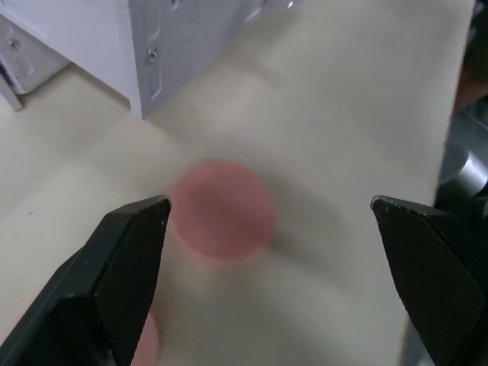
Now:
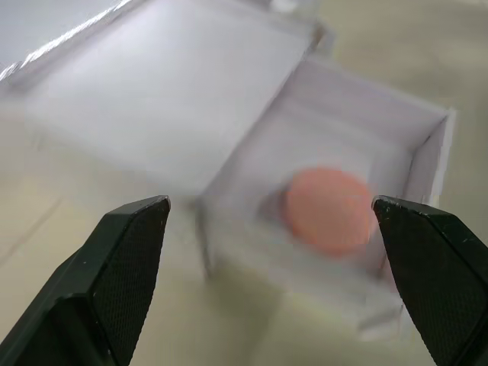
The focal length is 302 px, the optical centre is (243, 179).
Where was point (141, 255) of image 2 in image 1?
on the gripper
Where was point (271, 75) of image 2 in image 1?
out of view
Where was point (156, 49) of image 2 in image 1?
out of view
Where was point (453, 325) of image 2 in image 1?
on the gripper
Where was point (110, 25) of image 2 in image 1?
out of view
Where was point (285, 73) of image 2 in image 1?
out of view
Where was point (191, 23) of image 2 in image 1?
out of view
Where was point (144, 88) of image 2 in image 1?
out of view
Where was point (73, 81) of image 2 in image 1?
out of view
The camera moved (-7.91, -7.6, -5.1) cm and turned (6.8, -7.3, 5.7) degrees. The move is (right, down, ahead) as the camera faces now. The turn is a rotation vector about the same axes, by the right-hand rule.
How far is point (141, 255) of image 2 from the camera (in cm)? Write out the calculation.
Match in image 1: it moves with the camera, so can't triangulate
Depth ≈ 7.5 cm
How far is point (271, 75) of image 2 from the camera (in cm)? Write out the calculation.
Match in image 1: out of view, so can't triangulate
Depth ≈ 18.1 cm
